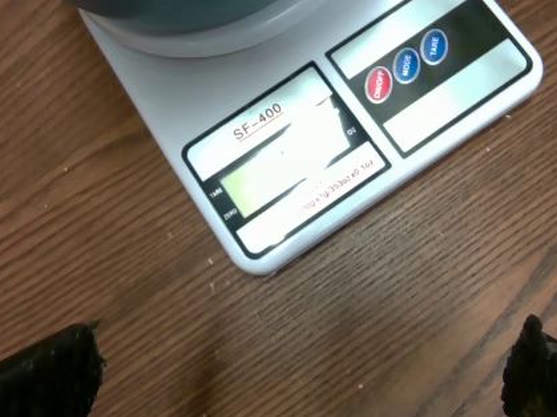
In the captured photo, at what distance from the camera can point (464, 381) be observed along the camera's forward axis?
16.1 centimetres

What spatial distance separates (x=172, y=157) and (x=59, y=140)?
0.075 metres

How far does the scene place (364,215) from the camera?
0.599 ft

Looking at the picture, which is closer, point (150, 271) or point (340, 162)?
point (340, 162)

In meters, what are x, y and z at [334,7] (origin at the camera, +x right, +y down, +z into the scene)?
(0.024, -0.086, 0.181)

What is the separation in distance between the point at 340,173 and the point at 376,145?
0.061 feet

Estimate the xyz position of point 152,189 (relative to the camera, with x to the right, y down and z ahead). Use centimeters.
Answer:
(-5.8, -0.9, 20.4)

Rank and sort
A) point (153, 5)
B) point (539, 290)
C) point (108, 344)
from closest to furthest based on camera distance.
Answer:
point (153, 5)
point (539, 290)
point (108, 344)

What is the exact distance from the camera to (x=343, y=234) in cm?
18.2

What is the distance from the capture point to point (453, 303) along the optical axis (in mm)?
168

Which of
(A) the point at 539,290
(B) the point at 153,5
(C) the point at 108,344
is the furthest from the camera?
(C) the point at 108,344

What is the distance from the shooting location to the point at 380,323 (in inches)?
6.76

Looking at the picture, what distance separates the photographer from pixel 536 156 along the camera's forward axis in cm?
17.4

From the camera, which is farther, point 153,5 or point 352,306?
point 352,306

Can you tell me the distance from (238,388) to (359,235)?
0.259 feet

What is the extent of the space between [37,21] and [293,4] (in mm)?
155

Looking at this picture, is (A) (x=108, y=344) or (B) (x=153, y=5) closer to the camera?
(B) (x=153, y=5)

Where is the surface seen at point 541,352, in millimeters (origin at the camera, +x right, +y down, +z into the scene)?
(52, 28, 81)

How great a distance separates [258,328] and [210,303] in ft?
0.077

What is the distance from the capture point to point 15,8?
246mm

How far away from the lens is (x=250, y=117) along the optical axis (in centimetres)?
18.0

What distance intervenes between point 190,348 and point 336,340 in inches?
2.40

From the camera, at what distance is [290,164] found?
0.574ft
